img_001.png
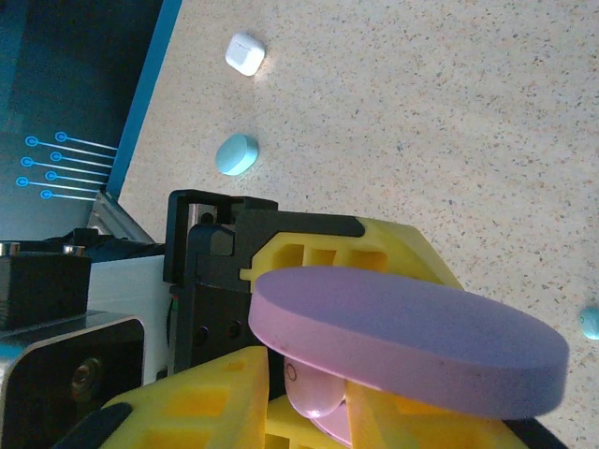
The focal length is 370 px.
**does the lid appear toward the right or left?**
Right

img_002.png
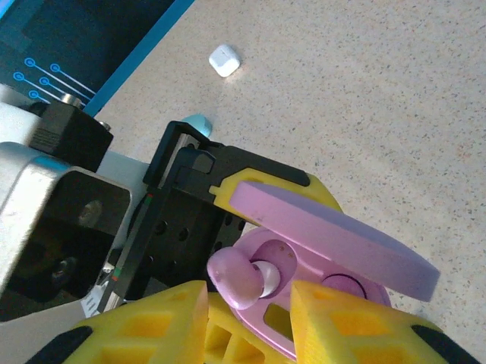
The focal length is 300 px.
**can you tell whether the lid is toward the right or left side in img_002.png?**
Right

